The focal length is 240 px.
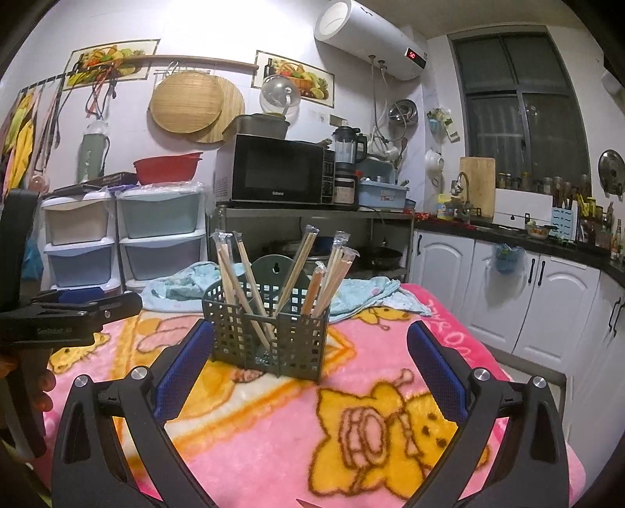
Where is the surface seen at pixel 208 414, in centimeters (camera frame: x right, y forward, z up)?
(-12.2, 22.4, -18.9)

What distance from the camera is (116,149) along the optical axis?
769 millimetres

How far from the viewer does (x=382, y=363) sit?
34.4 cm

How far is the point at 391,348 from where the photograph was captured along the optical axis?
1.274 feet

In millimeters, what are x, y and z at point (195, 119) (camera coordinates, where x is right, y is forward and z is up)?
(-552, 923, 660)

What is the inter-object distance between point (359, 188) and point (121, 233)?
3.531 feet

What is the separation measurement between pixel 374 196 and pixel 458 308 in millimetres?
839

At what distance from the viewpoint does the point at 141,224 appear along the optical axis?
68.7 cm

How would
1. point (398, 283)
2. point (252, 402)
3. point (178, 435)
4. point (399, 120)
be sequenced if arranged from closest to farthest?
point (178, 435) → point (252, 402) → point (398, 283) → point (399, 120)

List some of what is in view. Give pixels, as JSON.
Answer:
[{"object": "white water heater", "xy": [371, 39]}]

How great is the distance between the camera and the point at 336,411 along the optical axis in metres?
0.25

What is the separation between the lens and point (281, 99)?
1.10 metres

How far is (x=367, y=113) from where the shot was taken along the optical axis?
5.016 feet

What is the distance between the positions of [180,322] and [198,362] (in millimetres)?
413

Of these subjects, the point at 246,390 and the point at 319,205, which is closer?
the point at 246,390

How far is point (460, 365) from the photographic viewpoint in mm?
69

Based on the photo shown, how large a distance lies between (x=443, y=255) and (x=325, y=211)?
0.80m

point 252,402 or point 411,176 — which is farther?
point 411,176
